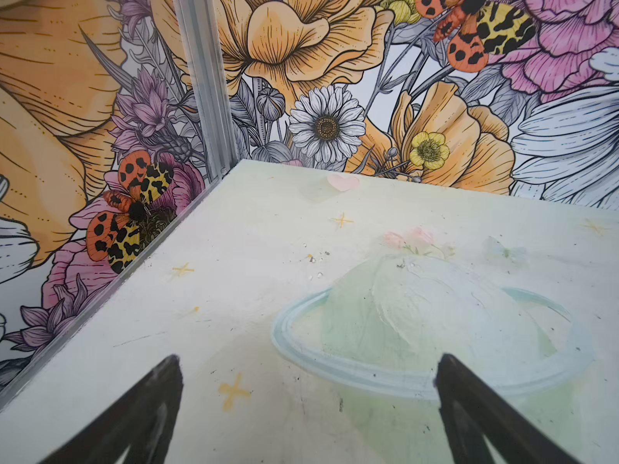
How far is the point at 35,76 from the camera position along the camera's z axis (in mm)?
220

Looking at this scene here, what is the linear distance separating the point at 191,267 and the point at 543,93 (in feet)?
1.593

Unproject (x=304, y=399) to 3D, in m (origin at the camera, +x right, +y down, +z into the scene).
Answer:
(-0.004, 0.115, 0.194)

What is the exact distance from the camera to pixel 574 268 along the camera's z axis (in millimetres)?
291

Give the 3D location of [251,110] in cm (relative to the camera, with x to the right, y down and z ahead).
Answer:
(-10.2, -20.0, 45.4)

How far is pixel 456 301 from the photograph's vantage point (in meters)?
0.257

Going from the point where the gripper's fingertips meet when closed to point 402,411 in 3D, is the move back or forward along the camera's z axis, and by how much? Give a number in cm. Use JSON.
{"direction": "forward", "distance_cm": 9.3}

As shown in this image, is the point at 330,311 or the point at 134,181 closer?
the point at 330,311

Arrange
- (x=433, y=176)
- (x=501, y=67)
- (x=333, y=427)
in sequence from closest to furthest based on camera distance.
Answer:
1. (x=333, y=427)
2. (x=501, y=67)
3. (x=433, y=176)

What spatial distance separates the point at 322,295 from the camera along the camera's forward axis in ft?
0.859

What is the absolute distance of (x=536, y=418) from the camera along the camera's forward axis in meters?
0.186

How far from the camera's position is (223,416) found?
0.187 m

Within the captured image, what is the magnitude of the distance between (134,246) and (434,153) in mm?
460

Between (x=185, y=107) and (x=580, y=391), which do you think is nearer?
(x=580, y=391)

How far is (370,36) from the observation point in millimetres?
349

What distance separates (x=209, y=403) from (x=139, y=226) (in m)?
0.256

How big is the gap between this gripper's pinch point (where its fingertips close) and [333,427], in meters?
0.117

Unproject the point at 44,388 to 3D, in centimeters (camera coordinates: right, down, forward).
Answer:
(-19.8, 11.0, 20.0)

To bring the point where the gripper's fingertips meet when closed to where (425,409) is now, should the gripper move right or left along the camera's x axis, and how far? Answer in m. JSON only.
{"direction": "right", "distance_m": 0.083}

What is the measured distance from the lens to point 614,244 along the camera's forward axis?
32.1cm

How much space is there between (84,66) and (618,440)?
52.1cm

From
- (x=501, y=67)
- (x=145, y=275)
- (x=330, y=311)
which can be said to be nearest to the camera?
(x=330, y=311)

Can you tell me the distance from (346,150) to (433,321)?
0.301 m

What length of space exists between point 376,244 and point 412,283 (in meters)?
0.062

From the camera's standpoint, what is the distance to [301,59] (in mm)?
387

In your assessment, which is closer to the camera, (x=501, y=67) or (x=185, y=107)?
(x=501, y=67)

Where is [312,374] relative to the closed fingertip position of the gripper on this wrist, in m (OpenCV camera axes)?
(0.002, 0.055, 0.111)
